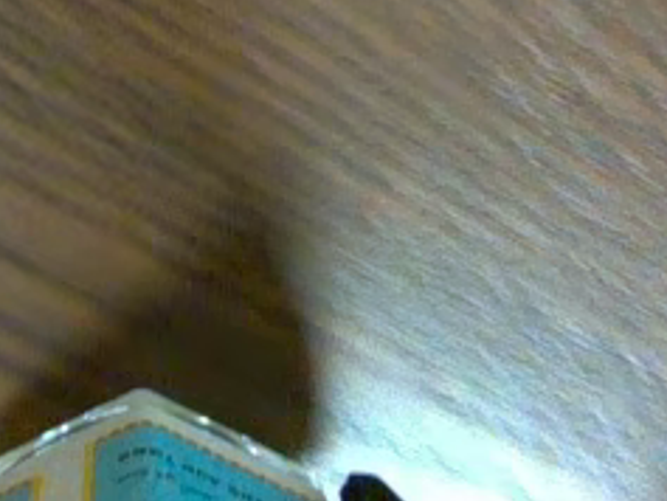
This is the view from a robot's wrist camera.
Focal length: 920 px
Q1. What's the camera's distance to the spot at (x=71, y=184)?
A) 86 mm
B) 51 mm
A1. A

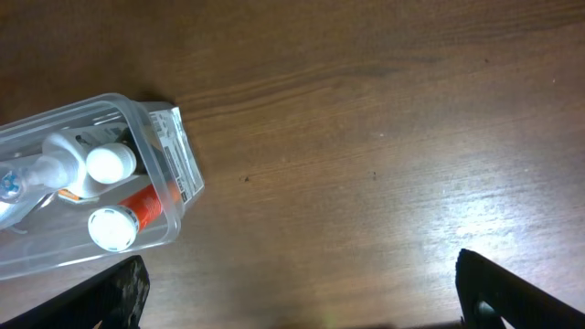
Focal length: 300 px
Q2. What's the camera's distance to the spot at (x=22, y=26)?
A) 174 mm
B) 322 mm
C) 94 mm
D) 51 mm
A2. B

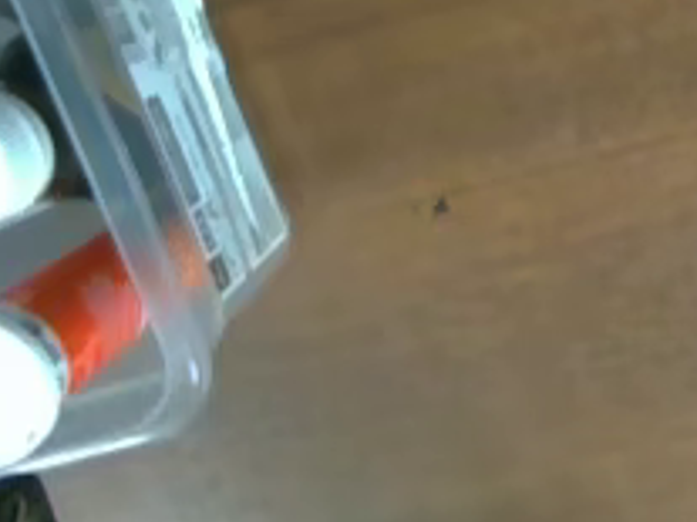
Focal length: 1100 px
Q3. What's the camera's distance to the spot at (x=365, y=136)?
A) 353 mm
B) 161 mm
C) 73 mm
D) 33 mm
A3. A

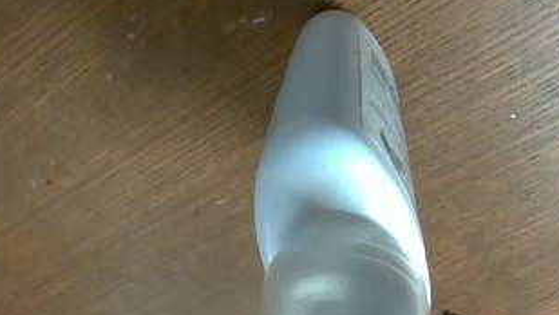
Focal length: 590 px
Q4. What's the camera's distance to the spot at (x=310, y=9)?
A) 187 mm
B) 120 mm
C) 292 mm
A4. A

